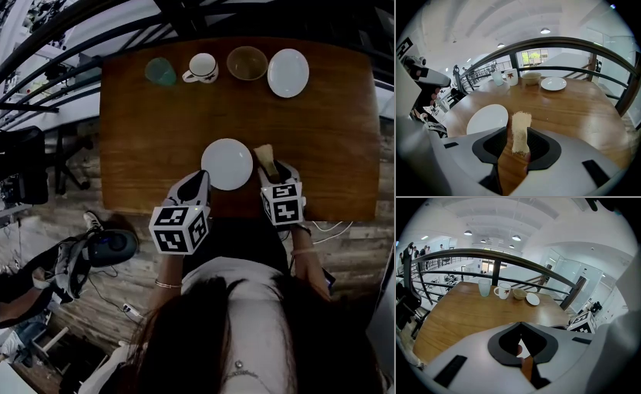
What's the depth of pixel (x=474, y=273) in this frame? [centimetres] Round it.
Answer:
44 cm
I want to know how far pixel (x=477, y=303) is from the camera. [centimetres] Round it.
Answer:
29 cm
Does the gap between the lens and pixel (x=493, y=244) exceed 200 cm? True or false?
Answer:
true
